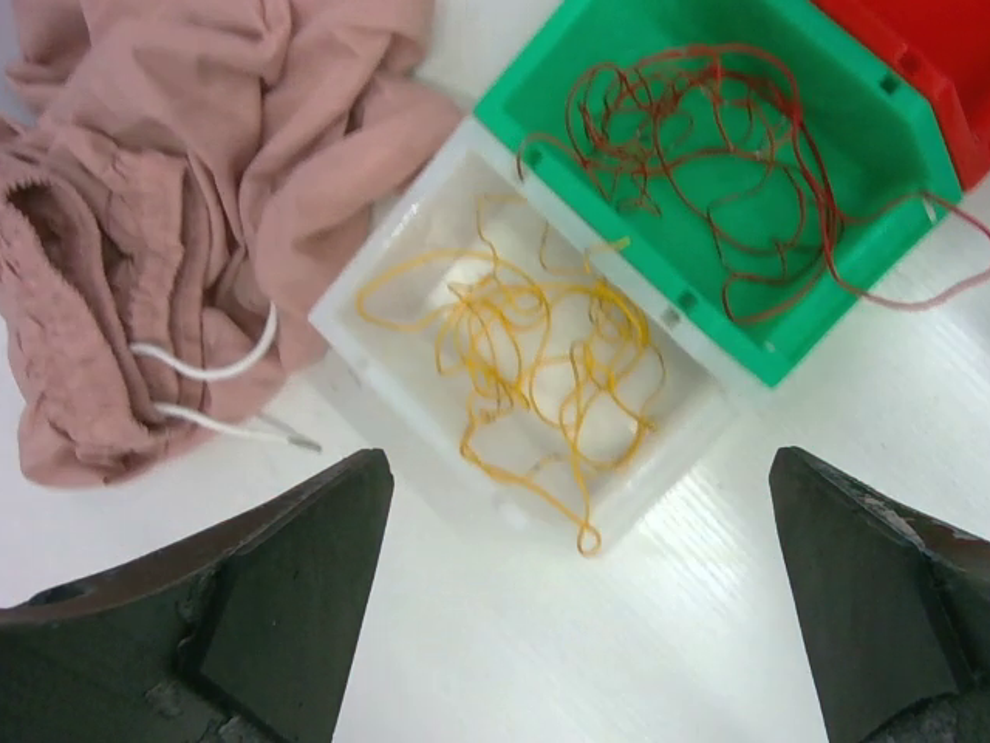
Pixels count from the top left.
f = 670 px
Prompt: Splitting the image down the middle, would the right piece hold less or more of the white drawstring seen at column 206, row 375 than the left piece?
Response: less

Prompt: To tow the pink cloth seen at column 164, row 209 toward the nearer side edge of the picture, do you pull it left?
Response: yes

